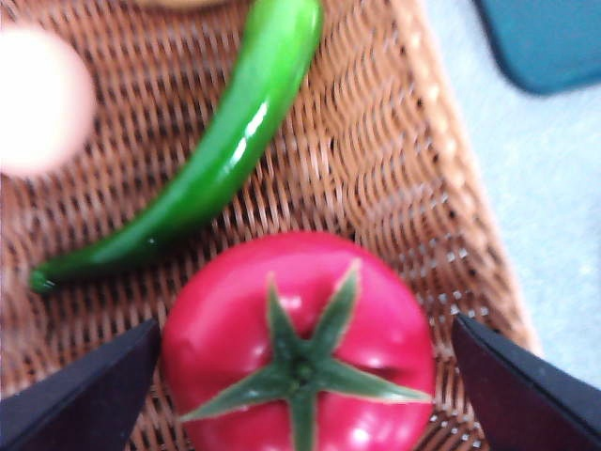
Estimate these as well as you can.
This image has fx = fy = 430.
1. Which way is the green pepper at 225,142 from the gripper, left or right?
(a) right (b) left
b
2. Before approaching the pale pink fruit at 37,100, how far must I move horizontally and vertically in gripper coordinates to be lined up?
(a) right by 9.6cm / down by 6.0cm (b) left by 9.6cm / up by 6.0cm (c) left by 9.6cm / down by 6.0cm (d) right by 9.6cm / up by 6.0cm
b
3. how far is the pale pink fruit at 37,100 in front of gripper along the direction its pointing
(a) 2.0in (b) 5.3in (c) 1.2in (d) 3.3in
a
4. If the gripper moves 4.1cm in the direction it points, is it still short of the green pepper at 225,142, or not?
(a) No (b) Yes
b
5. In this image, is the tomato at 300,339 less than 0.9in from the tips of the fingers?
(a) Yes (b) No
a
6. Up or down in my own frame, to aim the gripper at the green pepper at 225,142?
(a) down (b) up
b
